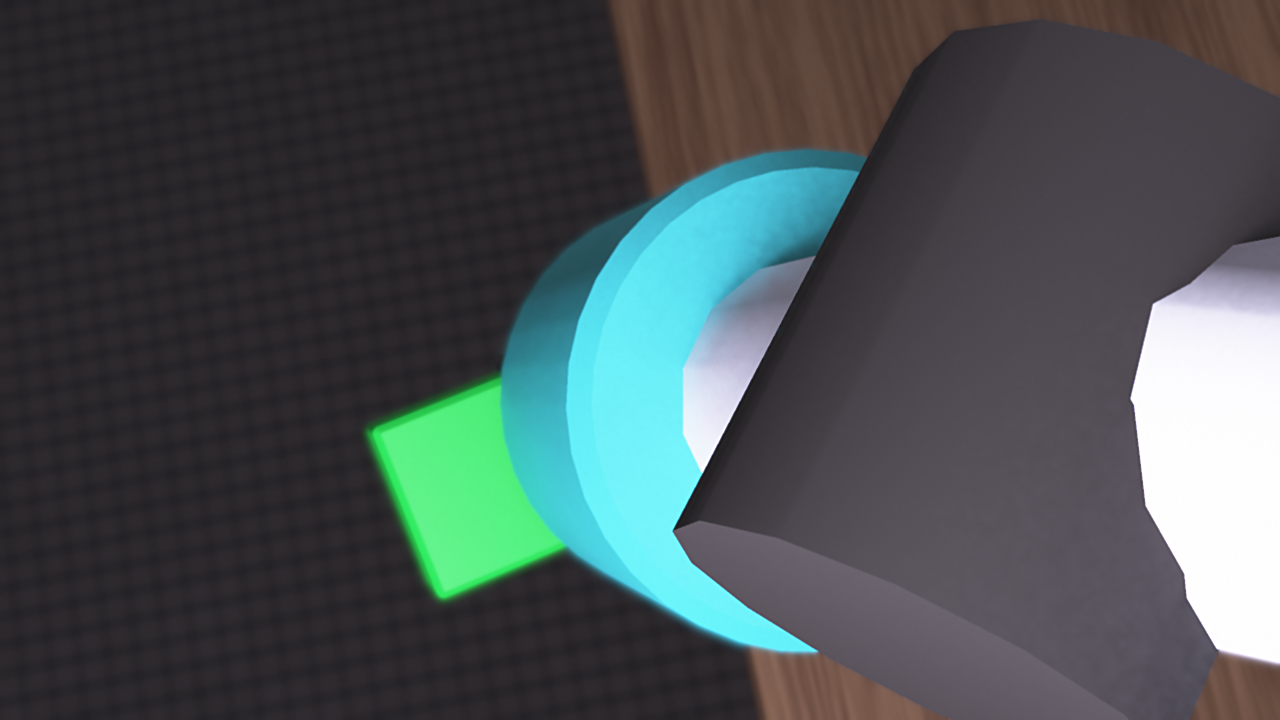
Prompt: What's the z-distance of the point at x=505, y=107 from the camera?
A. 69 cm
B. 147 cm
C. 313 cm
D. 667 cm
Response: B

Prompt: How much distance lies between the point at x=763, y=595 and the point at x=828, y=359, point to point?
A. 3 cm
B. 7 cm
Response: A

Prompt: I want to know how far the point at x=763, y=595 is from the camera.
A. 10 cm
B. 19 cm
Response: B

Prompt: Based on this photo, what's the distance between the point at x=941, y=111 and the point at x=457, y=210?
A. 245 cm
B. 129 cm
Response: B

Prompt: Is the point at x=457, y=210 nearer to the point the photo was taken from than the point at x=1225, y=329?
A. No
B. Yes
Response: A

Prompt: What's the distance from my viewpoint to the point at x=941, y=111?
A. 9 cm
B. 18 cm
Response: B

